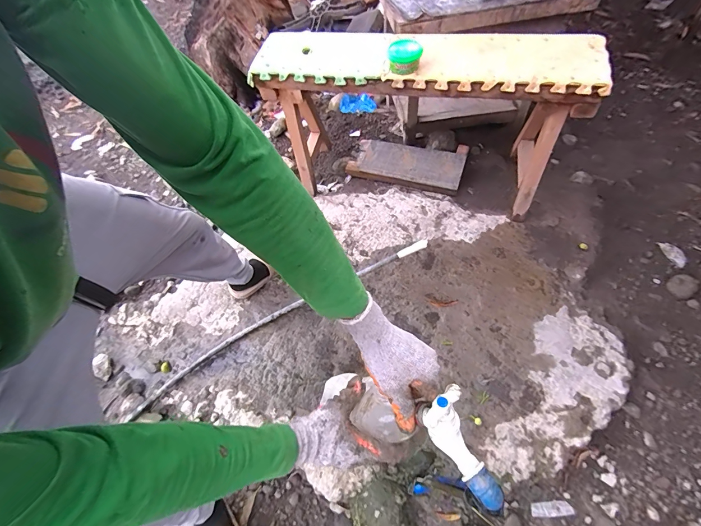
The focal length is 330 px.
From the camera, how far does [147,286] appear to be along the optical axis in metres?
1.294

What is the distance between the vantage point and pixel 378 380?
1.330 ft

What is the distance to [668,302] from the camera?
100.2 centimetres

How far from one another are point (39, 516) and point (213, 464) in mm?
145

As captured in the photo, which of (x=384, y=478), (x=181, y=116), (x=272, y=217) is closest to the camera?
(x=181, y=116)

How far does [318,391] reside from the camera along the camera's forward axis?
1.007 meters

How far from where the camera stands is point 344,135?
155.9cm

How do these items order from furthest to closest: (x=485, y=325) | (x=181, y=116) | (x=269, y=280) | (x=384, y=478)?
(x=269, y=280) → (x=485, y=325) → (x=384, y=478) → (x=181, y=116)

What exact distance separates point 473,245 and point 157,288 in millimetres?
1188

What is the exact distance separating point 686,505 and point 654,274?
629 millimetres

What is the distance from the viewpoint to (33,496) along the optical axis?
237mm

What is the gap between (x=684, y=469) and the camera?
786 mm

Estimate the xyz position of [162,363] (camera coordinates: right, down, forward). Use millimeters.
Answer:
(-637, 341, 1132)

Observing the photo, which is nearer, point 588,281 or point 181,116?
point 181,116

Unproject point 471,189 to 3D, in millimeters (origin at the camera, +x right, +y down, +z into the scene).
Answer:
(471, -284, 1299)

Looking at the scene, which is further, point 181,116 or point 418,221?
point 418,221

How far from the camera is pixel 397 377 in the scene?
39.9cm

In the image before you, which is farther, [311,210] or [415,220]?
[415,220]

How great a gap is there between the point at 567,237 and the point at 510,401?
0.599 metres

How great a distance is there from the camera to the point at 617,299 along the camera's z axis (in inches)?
40.18

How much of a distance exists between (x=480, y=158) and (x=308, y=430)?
4.138 feet

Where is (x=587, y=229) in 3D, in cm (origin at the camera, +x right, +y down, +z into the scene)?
(81.6, -11.7, 114.9)

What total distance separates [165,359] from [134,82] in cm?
112.5
